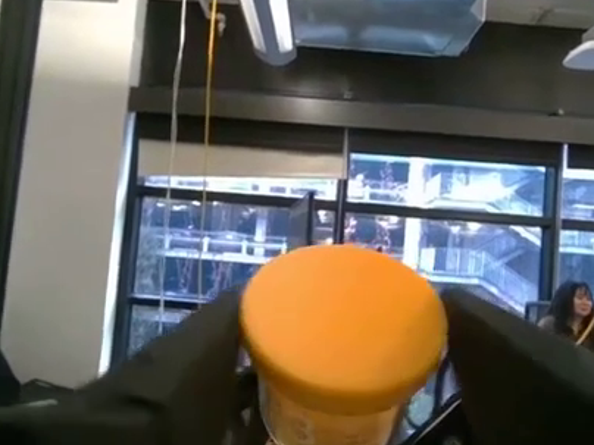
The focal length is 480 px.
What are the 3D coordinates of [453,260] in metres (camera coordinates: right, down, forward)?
(1.199, 0.292, 3.608)

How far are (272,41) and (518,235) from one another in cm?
237.2

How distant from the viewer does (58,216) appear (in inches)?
137.00

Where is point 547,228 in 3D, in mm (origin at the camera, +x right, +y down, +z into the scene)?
(1919, 45, 3581)

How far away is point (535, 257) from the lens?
3.574 metres

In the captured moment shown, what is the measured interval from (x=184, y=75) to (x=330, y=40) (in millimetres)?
1184

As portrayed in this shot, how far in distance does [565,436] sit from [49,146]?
3.977 metres

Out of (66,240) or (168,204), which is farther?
(168,204)

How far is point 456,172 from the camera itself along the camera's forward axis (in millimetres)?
3673

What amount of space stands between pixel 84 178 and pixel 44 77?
2.767 ft

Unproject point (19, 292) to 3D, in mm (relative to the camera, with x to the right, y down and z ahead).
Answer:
(-2008, 511, 3443)

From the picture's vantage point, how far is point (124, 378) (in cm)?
6.5

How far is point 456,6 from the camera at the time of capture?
113.34 inches

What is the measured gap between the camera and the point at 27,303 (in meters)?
3.437

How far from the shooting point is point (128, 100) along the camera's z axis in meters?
3.623

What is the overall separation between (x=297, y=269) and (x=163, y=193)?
3.865 meters

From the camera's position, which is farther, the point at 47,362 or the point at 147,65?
the point at 147,65

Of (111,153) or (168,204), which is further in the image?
(168,204)

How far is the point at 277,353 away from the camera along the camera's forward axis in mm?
92

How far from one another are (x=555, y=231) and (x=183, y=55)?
10.464 ft

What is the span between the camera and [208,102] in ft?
12.134
